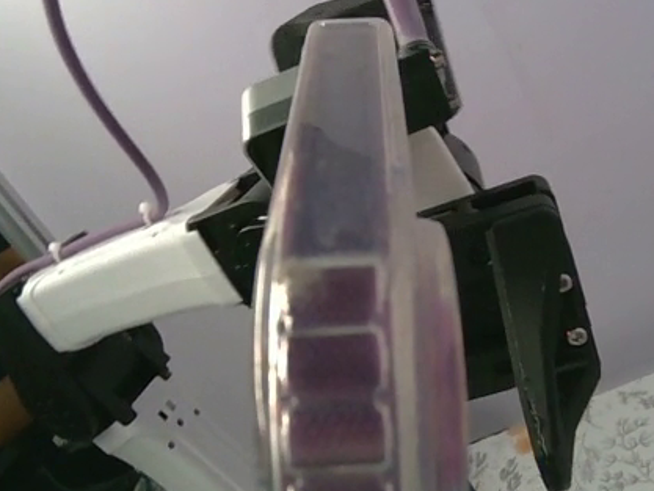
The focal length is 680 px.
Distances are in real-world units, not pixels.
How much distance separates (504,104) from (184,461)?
0.45 meters

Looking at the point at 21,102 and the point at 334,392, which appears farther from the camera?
the point at 21,102

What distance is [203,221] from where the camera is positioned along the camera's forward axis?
0.34m

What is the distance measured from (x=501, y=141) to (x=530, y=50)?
0.312 feet

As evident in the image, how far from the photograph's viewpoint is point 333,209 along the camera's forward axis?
2.56 inches

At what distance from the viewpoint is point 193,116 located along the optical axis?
73.6cm

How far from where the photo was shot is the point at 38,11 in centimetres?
71.4

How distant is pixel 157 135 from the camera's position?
0.75 m

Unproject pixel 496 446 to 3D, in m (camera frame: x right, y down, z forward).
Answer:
(0.196, 0.231, 0.761)

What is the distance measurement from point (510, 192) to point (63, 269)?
0.31m

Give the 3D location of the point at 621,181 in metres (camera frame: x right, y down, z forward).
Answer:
(0.311, -0.068, 0.689)

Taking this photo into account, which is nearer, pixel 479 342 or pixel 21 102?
pixel 479 342

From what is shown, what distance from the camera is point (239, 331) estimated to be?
84.6 cm

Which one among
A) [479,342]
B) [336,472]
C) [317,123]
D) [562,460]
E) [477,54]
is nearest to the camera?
[336,472]

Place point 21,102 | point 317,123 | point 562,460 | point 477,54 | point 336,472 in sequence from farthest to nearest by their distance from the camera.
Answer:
point 21,102, point 477,54, point 562,460, point 317,123, point 336,472

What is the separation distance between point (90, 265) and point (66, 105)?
15.90 inches

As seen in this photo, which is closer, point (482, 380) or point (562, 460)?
point (562, 460)

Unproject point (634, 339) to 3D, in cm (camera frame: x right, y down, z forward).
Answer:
(36.0, 11.0, 76.1)

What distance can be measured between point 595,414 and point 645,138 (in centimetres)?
29.8

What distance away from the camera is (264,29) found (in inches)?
26.94

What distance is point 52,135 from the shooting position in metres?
0.78

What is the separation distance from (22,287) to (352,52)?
414 mm

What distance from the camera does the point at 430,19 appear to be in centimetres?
27.2
